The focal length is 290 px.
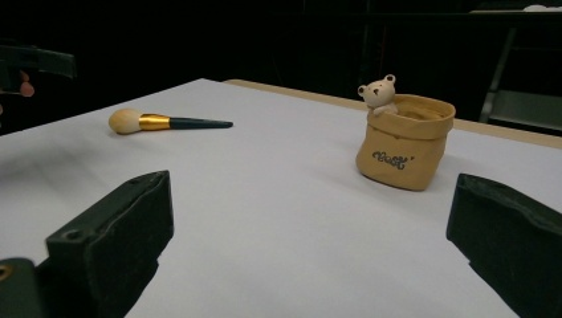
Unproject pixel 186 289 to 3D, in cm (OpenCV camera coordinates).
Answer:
(-6.7, 9.3, 20.5)

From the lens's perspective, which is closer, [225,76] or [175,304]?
[175,304]

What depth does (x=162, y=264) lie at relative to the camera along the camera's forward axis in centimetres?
22.6

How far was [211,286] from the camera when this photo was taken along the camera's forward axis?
0.206 m

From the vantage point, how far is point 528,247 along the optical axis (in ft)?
0.204

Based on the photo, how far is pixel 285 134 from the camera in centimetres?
41.8

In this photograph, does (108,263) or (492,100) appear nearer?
(108,263)

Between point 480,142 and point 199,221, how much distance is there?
1.164 ft

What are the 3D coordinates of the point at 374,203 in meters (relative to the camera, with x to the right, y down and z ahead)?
(0.090, 0.042, 0.274)

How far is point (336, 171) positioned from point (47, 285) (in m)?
0.291

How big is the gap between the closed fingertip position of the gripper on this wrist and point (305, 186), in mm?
195

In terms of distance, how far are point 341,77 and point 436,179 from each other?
125.7cm

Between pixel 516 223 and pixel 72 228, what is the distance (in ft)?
0.317

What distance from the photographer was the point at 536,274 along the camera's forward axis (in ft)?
0.200

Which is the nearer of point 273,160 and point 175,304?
point 175,304

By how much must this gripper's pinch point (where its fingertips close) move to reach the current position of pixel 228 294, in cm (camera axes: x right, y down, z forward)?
(-4.5, 8.6, 8.7)

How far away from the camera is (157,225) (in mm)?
81

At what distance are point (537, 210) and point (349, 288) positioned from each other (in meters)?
0.156

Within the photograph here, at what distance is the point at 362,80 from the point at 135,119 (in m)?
1.572

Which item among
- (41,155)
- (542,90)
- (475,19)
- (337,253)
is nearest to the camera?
(337,253)

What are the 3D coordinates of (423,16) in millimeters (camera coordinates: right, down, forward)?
(494, -493, 981)

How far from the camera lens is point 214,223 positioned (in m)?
0.264

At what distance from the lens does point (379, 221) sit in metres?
0.253

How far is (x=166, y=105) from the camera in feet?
1.827

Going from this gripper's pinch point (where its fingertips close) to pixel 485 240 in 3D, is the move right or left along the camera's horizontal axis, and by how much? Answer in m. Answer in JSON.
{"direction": "right", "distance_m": 0.043}

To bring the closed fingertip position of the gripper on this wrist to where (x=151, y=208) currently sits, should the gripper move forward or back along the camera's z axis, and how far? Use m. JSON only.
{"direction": "back", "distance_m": 0.035}

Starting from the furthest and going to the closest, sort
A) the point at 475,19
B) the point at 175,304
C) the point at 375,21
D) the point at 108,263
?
the point at 375,21 > the point at 475,19 > the point at 175,304 > the point at 108,263
